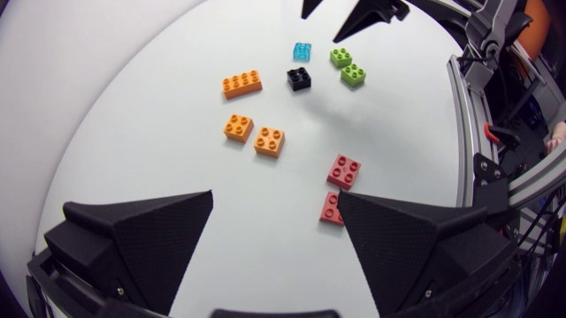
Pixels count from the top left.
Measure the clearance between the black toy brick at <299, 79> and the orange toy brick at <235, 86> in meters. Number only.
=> 0.043
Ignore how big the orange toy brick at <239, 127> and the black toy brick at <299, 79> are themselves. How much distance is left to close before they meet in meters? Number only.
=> 0.086
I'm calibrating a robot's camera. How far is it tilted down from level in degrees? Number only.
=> 65
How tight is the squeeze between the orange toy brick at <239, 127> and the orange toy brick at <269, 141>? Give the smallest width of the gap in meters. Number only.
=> 0.019
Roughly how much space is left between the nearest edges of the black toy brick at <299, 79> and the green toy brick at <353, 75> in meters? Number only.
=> 0.054
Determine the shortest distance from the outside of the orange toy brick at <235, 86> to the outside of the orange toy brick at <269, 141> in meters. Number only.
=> 0.090
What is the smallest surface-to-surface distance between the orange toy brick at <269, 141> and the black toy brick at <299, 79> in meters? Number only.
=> 0.086
